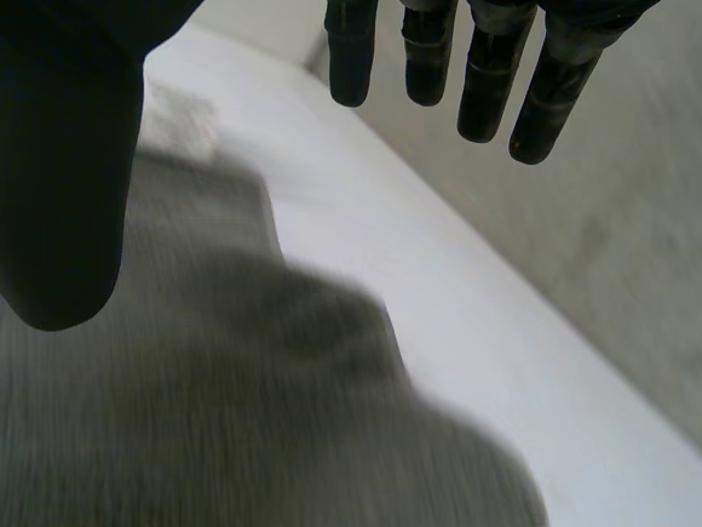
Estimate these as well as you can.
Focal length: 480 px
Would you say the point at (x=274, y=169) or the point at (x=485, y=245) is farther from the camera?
point at (x=485, y=245)

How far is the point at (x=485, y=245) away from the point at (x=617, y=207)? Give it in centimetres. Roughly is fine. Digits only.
17

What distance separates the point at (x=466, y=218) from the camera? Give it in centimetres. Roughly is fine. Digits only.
73

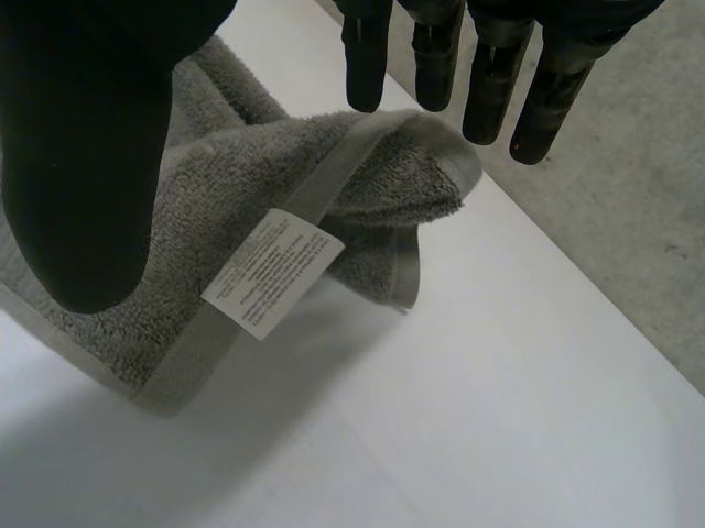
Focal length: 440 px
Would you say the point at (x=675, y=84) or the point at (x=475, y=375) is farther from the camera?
point at (x=675, y=84)

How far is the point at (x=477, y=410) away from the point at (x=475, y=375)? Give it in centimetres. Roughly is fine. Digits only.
3

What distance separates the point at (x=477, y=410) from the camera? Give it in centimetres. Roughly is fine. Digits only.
30

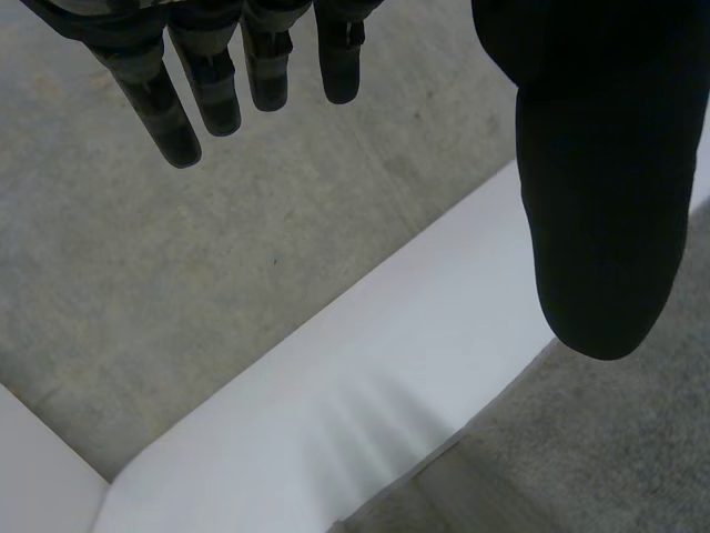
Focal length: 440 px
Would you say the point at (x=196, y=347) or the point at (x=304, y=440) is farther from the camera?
point at (x=196, y=347)

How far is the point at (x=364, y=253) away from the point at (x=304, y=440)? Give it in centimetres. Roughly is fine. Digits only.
34

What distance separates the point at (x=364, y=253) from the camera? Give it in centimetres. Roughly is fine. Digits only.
67

